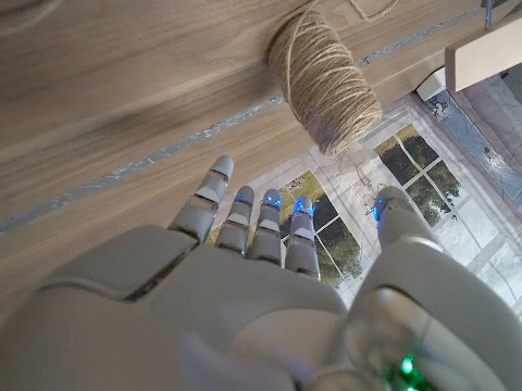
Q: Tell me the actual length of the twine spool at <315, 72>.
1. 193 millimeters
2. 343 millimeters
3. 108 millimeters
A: 3
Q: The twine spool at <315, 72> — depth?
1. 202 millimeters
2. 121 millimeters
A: 1
